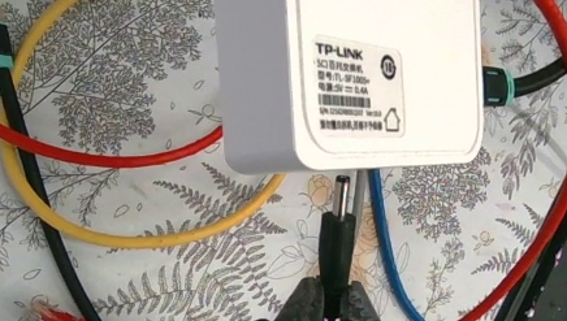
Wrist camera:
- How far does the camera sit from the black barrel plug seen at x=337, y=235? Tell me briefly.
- 129mm.
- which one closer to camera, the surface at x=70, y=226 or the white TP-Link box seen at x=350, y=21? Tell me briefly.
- the white TP-Link box seen at x=350, y=21
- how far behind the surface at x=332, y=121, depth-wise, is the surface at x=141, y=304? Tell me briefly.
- It's 186mm deeper.
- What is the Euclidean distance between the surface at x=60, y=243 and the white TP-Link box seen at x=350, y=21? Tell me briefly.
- Straight line: 217mm.
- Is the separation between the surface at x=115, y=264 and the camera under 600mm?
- yes
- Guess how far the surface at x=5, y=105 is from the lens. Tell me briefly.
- Roughly 280mm.
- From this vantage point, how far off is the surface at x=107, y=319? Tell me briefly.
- About 286mm from the camera.
